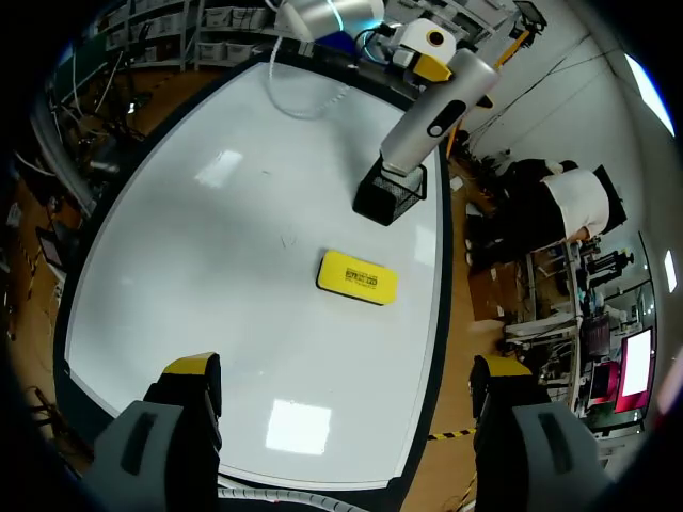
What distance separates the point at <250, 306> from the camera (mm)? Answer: 260 millimetres
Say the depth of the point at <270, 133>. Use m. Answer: 0.356 metres
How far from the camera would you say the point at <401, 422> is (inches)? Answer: 10.8 inches
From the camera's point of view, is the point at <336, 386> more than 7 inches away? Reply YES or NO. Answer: YES
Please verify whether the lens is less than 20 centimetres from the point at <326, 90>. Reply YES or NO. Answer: NO
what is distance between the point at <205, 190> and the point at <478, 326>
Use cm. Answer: 178.6 centimetres
